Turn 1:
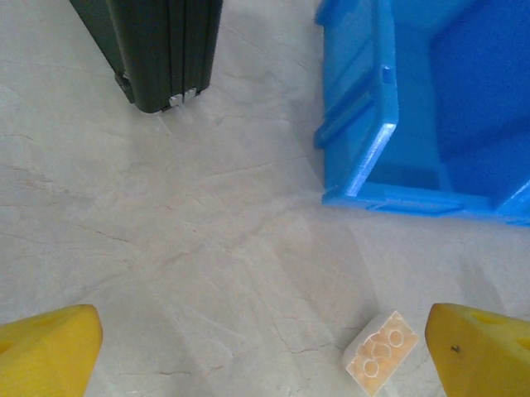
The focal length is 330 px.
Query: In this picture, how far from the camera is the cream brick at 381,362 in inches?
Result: 10.1 inches
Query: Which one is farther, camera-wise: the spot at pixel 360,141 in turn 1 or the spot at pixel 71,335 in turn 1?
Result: the spot at pixel 360,141 in turn 1
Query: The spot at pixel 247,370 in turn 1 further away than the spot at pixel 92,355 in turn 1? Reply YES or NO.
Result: YES
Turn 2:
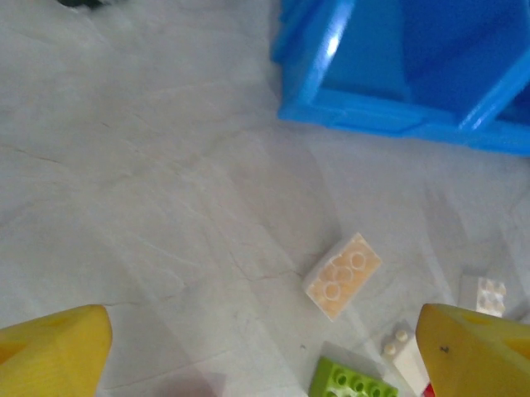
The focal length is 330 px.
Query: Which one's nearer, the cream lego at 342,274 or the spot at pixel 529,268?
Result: the cream lego at 342,274
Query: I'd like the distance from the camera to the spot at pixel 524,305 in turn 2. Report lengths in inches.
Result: 13.1 inches
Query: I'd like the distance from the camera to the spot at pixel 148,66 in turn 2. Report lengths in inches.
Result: 9.5 inches
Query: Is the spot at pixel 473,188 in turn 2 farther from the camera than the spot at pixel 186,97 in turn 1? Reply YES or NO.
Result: YES
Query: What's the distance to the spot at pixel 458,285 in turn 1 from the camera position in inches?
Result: 12.3 inches
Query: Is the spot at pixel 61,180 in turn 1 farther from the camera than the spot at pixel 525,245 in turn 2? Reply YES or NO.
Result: NO
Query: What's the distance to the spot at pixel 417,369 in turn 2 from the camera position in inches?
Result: 10.8 inches
